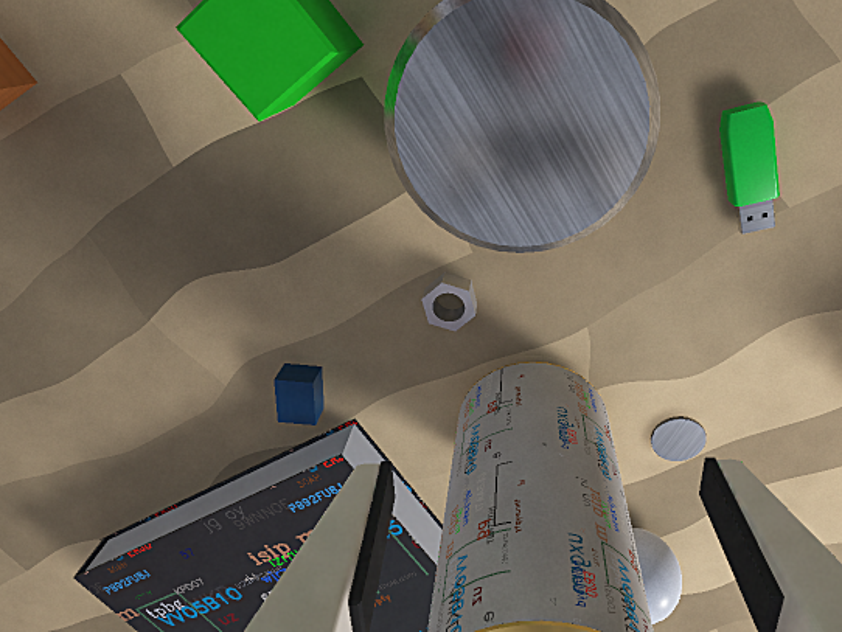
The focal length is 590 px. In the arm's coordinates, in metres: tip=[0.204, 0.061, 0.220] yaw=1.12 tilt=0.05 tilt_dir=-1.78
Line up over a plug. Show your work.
Plug: pixel (751, 165)
Where the gripper would land: (533, 243)
Gap right in the picture ≈ 0.075 m
Gap up in the picture ≈ 0.033 m
Picture right, in the arm's axes = (cos(yaw), sin(yaw)) = (cos(1.12), sin(1.12)) = (0.436, 0.900)
Picture up, in the arm's axes = (-sin(yaw), cos(yaw)) = (-0.900, 0.436)
Move = gap right × picture right + gap up × picture up = 0.075 × (0.436, 0.900) + 0.033 × (-0.900, 0.436) = (0.003, 0.082) m
New position = tip + move = (0.204, 0.061) + (0.003, 0.082) = (0.207, 0.143) m
Length of the move = √(0.003² + 0.082²) = 0.082 m
Lined up to begin with (within 0.02 m)? 0.082 ≥ 0.02, so no
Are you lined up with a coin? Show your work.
Coin: pixel (678, 438)
Where the gripper would land: (533, 243)
Gap right in the picture ≈ 0.066 m
Gap up in the picture ≈ -0.093 m
Picture right, in the arm's axes = (cos(yaw), sin(yaw)) = (cos(1.12), sin(1.12)) = (0.436, 0.900)
Picture up, in the arm's axes = (-sin(yaw), cos(yaw)) = (-0.900, 0.436)
Move = gap right × picture right + gap up × picture up = 0.066 × (0.436, 0.900) + (-0.093) × (-0.900, 0.436) = (0.112, 0.019) m
New position = tip + move = (0.204, 0.061) + (0.112, 0.019) = (0.316, 0.080) m
Length of the move = √(0.112² + 0.019²) = 0.114 m
Lined up (within 0.02 m)? 0.114 ≥ 0.02, so no
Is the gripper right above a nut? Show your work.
Nut: pixel (449, 314)
Where the gripper would land: (533, 243)
Gap right in the picture ≈ -0.033 m
Gap up in the picture ≈ -0.030 m
Picture right, in the arm's axes = (cos(yaw), sin(yaw)) = (cos(1.12), sin(1.12)) = (0.436, 0.900)
Picture up, in the arm's axes = (-sin(yaw), cos(yaw)) = (-0.900, 0.436)
Move = gap right × picture right + gap up × picture up = -0.033 × (0.436, 0.900) + (-0.030) × (-0.900, 0.436) = (0.013, -0.043) m
New position = tip + move = (0.204, 0.061) + (0.013, -0.043) = (0.217, 0.018) m
Length of the move = √(0.013² + (-0.043)²) = 0.045 m
Lined up (within 0.02 m)? 0.045 ≥ 0.02, so no
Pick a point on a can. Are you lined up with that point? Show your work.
Can: pixel (536, 513)
Where the gripper would land: (533, 243)
Gap right in the picture ≈ 0.000 m
Gap up in the picture ≈ -0.052 m
Picture right, in the arm's axes = (cos(yaw), sin(yaw)) = (cos(1.12), sin(1.12)) = (0.436, 0.900)
Picture up, in the arm's axes = (-sin(yaw), cos(yaw)) = (-0.900, 0.436)
Move = gap right × picture right + gap up × picture up = 0.000 × (0.436, 0.900) + (-0.052) × (-0.900, 0.436) = (0.047, -0.023) m
New position = tip + move = (0.204, 0.061) + (0.047, -0.023) = (0.251, 0.038) m
Length of the move = √(0.047² + (-0.023)²) = 0.052 m
Lined up (within 0.02 m)? 0.052 ≥ 0.02, so no
